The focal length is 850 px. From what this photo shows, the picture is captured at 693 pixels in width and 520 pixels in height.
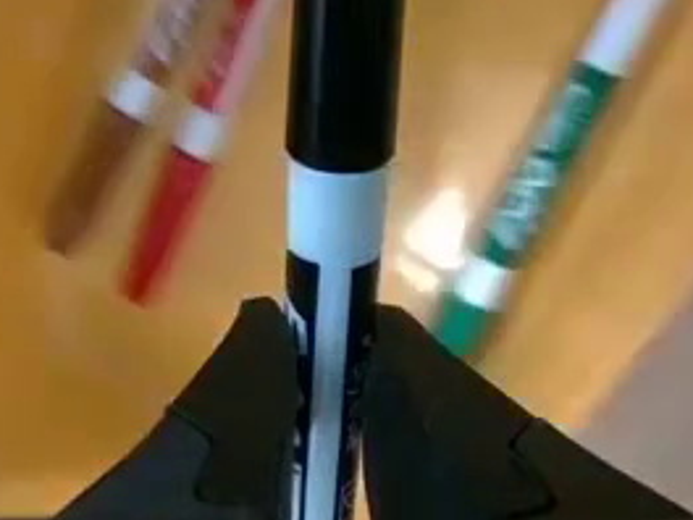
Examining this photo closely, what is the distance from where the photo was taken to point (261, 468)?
0.066 meters

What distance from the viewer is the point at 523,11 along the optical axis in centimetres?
18.2

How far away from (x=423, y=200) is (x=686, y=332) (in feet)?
0.225

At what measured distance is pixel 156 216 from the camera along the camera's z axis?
0.211 metres

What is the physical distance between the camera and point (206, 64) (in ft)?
0.633

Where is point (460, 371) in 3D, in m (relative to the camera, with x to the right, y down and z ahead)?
(0.011, 0.011, 0.088)

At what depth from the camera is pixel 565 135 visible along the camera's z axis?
0.185 m

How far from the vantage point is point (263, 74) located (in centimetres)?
19.6

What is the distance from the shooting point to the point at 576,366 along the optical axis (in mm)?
211

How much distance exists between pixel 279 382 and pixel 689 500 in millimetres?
180

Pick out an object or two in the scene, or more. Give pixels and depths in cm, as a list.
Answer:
- green marker (547,156): 18.8 cm
- black-and-white marker (339,119): 7.9 cm
- brown marker (116,156): 20.4 cm
- red marker (200,93): 19.5 cm

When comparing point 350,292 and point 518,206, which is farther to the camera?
point 518,206

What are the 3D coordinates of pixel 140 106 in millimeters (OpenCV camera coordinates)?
(-49, -37, 197)

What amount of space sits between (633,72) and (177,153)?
104 mm

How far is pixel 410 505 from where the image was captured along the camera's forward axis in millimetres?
79

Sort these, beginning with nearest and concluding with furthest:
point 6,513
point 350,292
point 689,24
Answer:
1. point 350,292
2. point 689,24
3. point 6,513

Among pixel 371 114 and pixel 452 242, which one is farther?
pixel 452 242
